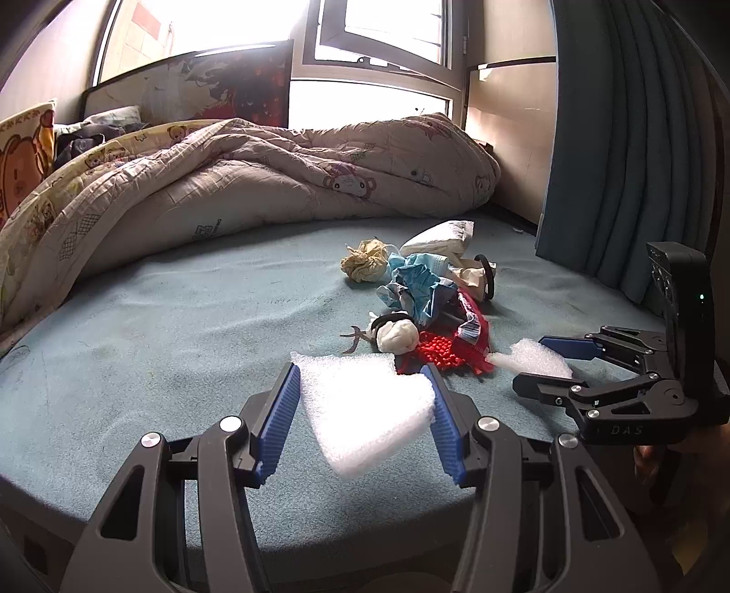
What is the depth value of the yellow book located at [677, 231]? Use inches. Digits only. No yellow book in view.
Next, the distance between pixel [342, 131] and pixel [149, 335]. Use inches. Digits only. 23.4
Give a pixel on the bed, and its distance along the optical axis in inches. [183, 319], 9.1 inches
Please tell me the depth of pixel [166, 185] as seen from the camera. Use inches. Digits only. 14.1
